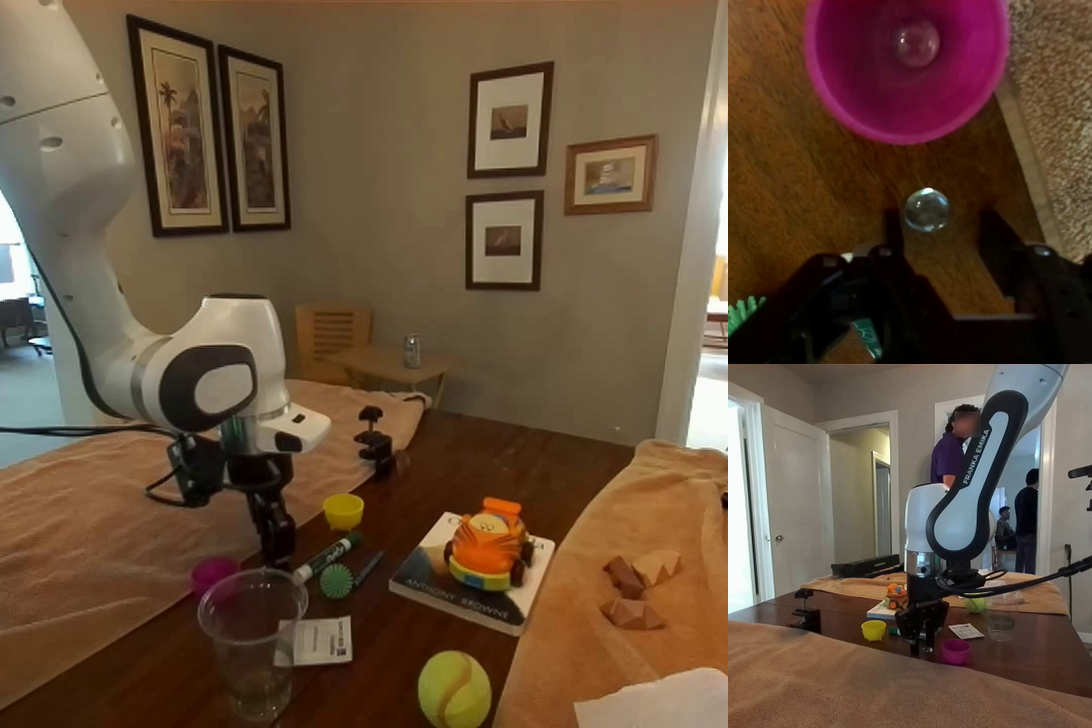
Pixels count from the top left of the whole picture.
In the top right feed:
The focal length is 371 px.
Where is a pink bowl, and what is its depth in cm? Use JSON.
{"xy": [904, 114], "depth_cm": 13.1}
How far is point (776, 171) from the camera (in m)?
0.16
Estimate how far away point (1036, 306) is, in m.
0.10
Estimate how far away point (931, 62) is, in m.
0.14
